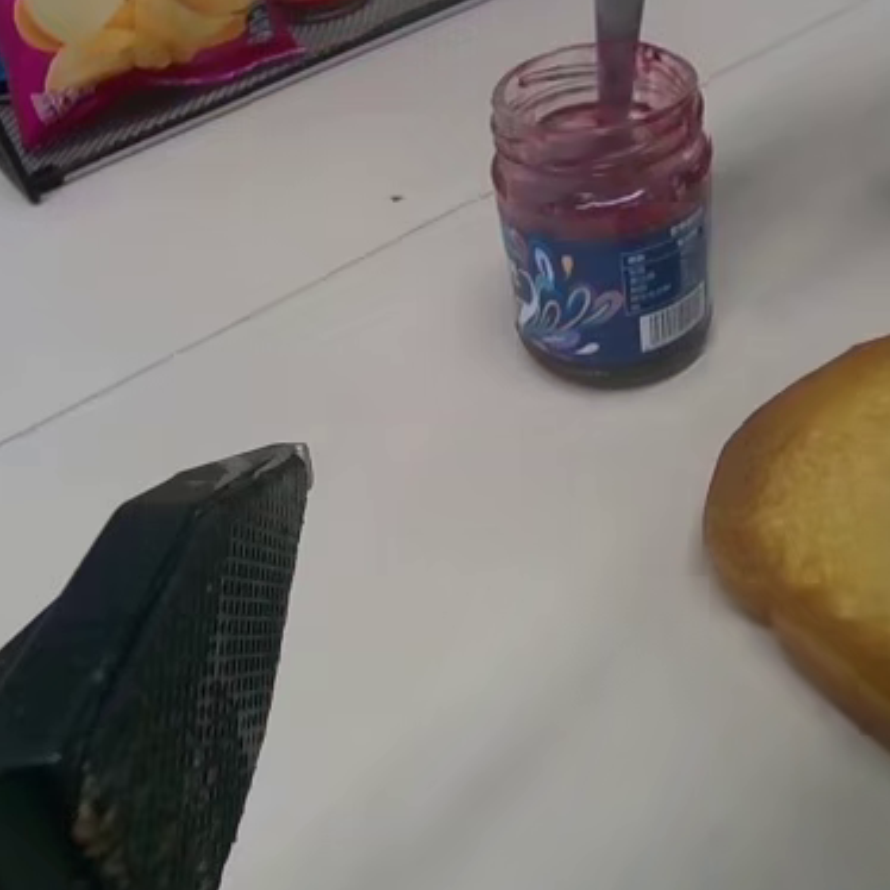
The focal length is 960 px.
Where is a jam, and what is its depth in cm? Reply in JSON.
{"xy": [600, 189], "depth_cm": 22.6}
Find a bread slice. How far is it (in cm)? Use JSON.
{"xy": [838, 541], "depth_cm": 19.8}
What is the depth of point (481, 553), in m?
0.232
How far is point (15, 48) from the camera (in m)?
0.400
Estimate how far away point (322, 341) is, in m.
0.304
